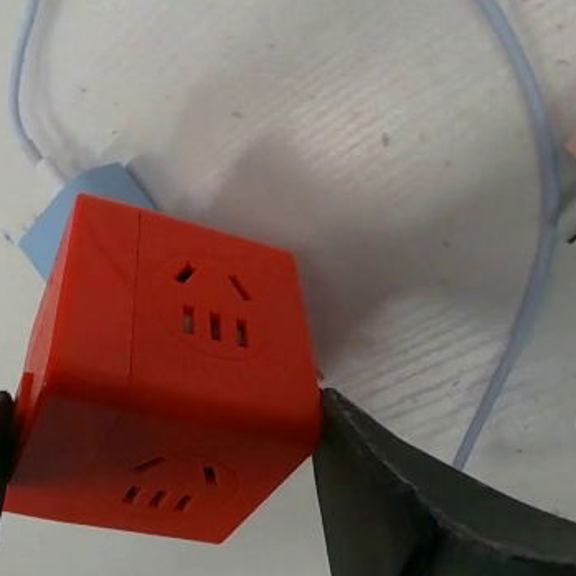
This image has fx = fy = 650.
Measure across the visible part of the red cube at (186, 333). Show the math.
Real size ~ 7.3 cm
Opposite edges: (143, 530), (210, 228)
Apparent size = sqrt((210 - 143)**2 + (530 - 228)**2) = 309 px
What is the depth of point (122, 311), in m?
0.126
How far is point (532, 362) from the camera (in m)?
0.164
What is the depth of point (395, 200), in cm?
17.0
